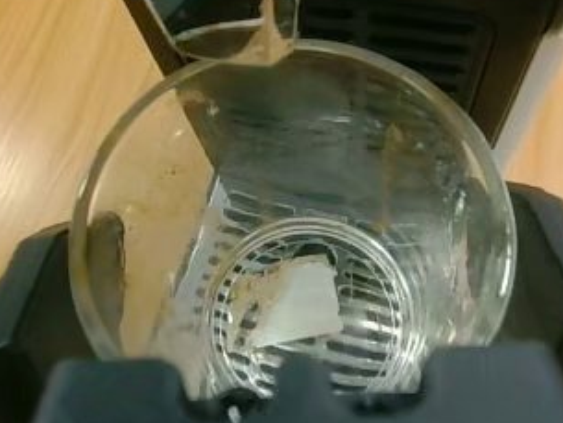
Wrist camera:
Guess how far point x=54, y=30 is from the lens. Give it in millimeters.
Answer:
271 millimeters.
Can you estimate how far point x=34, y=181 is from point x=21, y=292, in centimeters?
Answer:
16 centimeters.
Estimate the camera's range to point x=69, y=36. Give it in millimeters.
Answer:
269 millimeters.
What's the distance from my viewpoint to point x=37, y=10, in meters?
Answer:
0.28 meters.
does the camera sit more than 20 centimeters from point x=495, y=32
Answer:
Nope.
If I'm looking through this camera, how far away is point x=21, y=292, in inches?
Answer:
4 inches.
